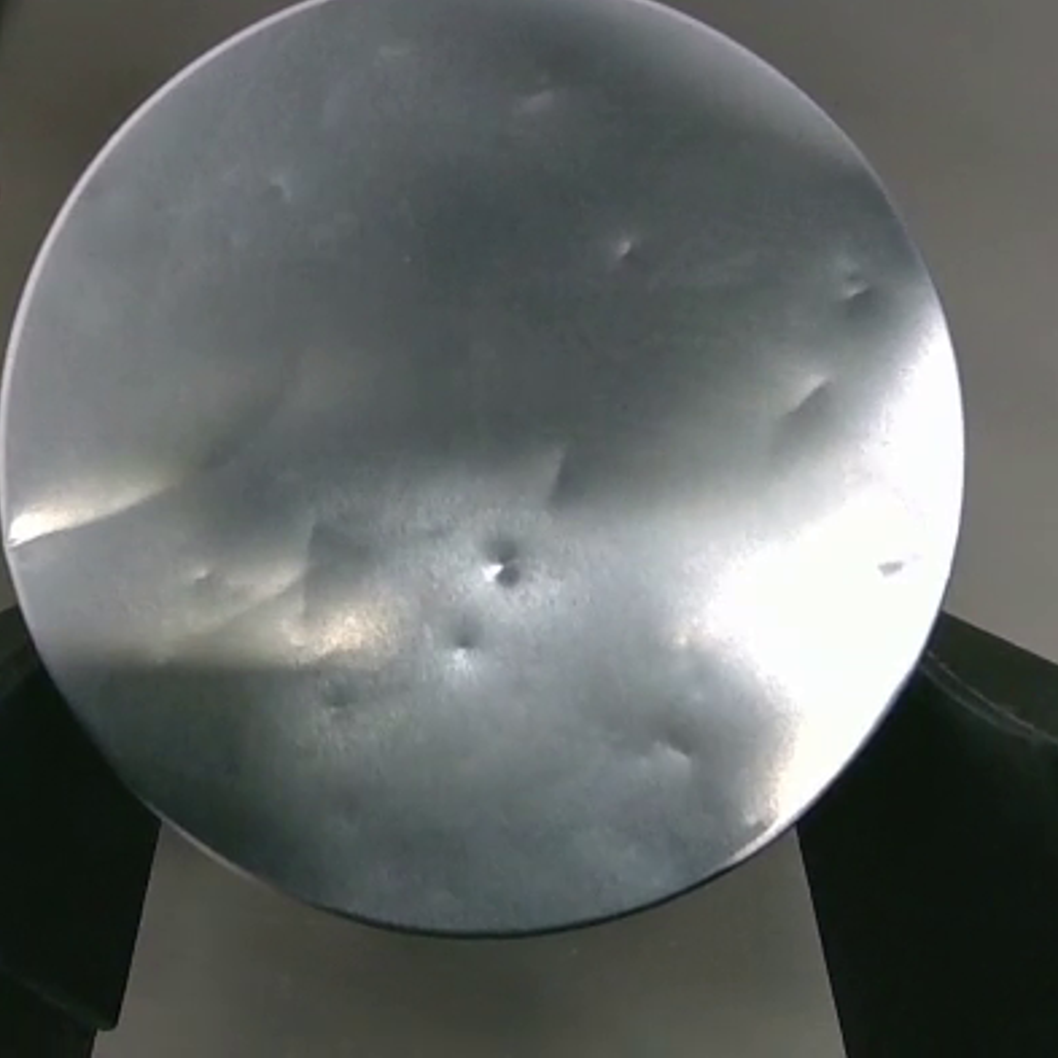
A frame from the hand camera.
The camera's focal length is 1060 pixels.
The real width of the silver disc is roughly 8 cm.
From the lens, the silver disc is about 8 cm away.
